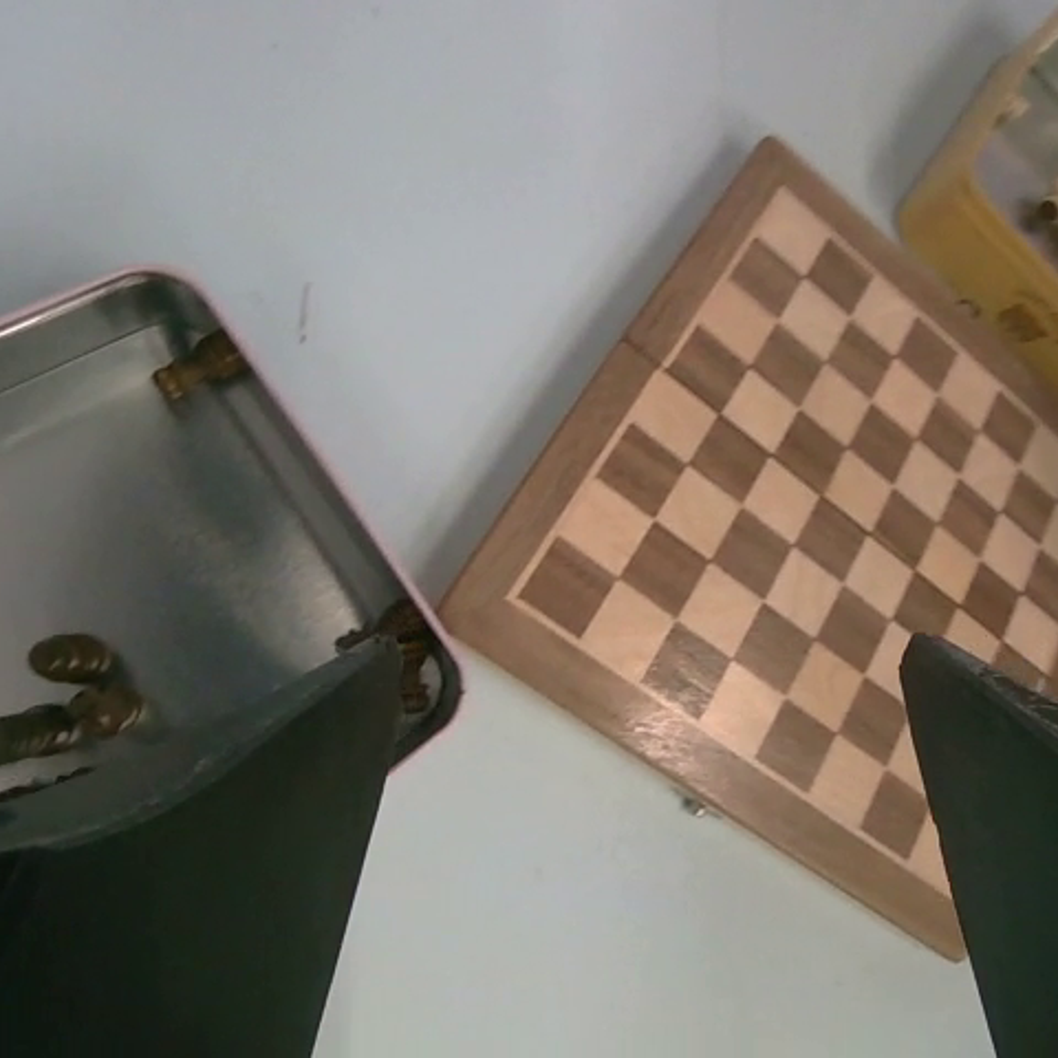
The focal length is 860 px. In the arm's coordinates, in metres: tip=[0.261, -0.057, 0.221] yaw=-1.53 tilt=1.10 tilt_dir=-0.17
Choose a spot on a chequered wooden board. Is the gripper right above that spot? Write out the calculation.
Chequered wooden board: pixel (807, 472)
Spot straight below the gripper: (454, 668)
Gap right in the picture ~ 0.152 m
Gap up in the picture ~ 0.089 m
Picture right, in the arm's axes = (cos(yaw), sin(yaw)) = (cos(-1.53), sin(-1.53)) = (0.041, -0.999)
Picture up, in the arm's axes = (-sin(yaw), cos(yaw)) = (0.999, 0.041)
Move = gap right * picture right + gap up * picture up = 0.152 * (0.041, -0.999) + 0.089 * (0.999, 0.041) = (0.095, -0.148) m
Target = tip + move = (0.261, -0.057) + (0.095, -0.148) = (0.356, -0.205) m
Distance to move = sqrt(0.095**2 + (-0.148)**2) = 0.176 m
Lined up (within 0.02 m)? 0.176 >= 0.02, so no
